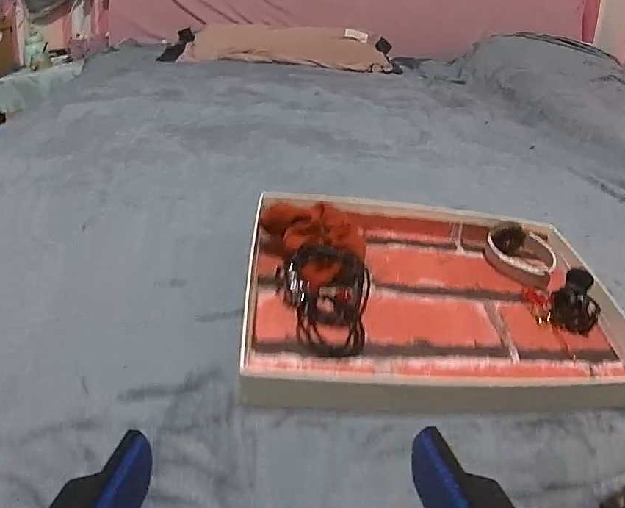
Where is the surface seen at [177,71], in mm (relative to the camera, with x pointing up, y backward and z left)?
(492, -1098, 346)

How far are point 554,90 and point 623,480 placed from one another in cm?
118.4

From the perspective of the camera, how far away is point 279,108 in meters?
0.84

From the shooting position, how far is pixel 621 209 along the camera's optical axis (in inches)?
25.74

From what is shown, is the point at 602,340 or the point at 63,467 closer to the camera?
the point at 63,467

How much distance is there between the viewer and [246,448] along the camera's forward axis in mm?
235

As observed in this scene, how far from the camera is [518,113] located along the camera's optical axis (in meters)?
1.13

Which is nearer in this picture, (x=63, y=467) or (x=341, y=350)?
(x=63, y=467)

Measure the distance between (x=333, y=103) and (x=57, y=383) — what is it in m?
0.80

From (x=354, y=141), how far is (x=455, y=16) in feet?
4.21

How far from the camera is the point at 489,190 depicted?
616 mm

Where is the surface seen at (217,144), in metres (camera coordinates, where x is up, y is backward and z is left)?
(0.163, -0.645, 0.137)

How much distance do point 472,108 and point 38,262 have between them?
1.06 meters

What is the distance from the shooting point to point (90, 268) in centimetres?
36.1

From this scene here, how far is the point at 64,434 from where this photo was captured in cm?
22.1

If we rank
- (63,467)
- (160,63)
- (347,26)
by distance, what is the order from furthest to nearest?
1. (347,26)
2. (160,63)
3. (63,467)

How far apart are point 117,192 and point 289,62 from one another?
40.21 inches

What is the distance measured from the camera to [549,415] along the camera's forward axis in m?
0.28

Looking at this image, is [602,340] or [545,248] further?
[545,248]

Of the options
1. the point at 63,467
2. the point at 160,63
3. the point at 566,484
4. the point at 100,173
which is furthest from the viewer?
the point at 160,63

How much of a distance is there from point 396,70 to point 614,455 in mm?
1414

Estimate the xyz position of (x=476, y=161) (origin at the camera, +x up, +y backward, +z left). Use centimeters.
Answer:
(16.1, -72.4, -27.7)

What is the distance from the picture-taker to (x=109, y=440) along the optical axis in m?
0.22
